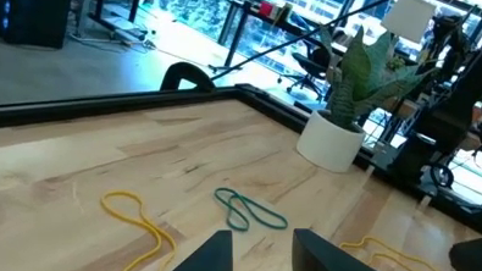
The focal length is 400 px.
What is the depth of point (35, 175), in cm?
35.8
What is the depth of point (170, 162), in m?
0.477
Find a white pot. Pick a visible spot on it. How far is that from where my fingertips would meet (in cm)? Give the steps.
Where the fingertips would meet: pixel (267, 248), depth ≈ 11.0 cm
White pot: pixel (330, 144), depth ≈ 64.5 cm
Ahead = object depth − fingertip depth = 64.5 − 11.0 = 53.5 cm
Right of the fingertips ≈ 15.1 cm
Down from the fingertips ≈ -7.5 cm
Straight-line distance = √(ahead² + right² + down²) = √(53.5² + 15.1² + (-7.5)²) = 56.1 cm
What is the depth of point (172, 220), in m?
0.376
